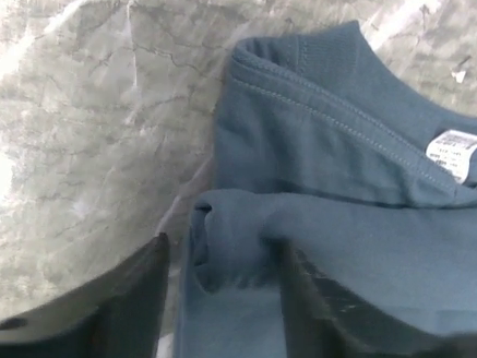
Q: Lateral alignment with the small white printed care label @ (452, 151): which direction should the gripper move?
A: right
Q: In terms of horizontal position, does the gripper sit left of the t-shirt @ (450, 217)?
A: yes
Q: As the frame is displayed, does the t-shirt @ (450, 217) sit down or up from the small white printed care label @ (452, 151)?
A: down
